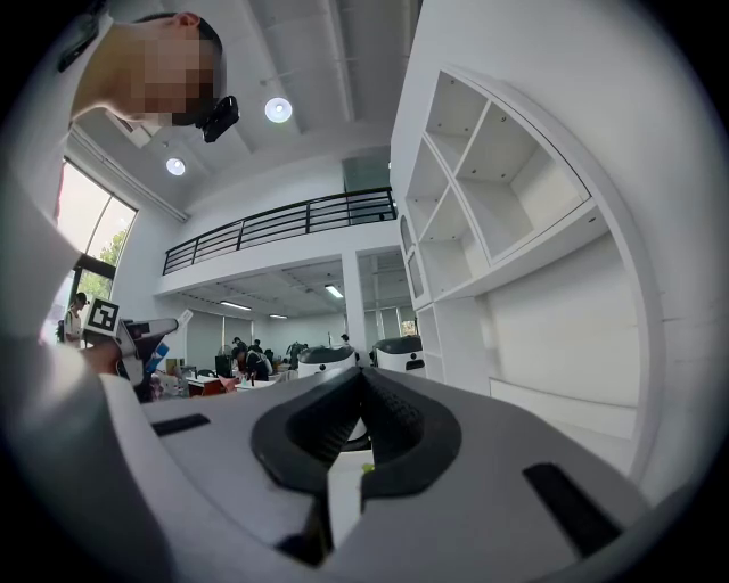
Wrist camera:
Estimate the real-world distance between the surface at <473, 305> and the surface at <288, 146>. (in m) Straight line: 5.14 m.
The surface at <473, 305> is how far from the camera? (in m) Looks like 0.75 m.
So which is further, the surface at <357, 203> or the surface at <288, 146>? Probably the surface at <288, 146>.
camera to the surface at <444, 138> distance pls
(in m) About 0.52 m from the camera.
Which of these is closer to the viewer: the surface at <370, 193> or the surface at <448, 333>? It's the surface at <448, 333>.
How far apart, point to point, are the surface at <357, 203> and the surface at <370, 193>? (in m) 0.31 m or so.
